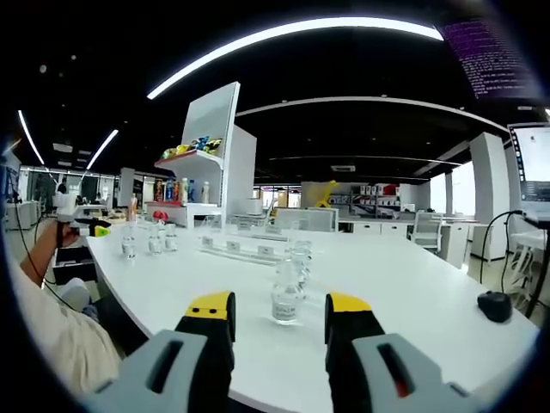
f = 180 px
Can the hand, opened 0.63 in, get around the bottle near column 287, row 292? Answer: no
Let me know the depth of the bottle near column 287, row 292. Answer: 22.3 cm
